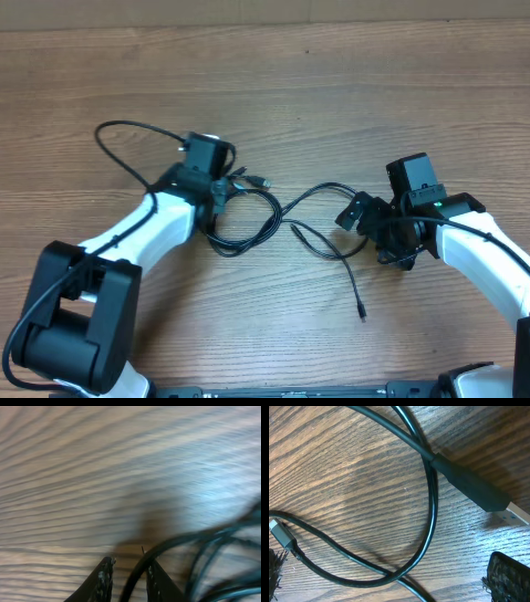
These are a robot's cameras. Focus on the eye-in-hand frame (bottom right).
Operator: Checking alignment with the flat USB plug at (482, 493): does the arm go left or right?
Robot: right
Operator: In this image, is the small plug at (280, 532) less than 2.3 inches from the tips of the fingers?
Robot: no
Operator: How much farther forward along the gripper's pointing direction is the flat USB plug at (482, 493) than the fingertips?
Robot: about 1.0 centimeters
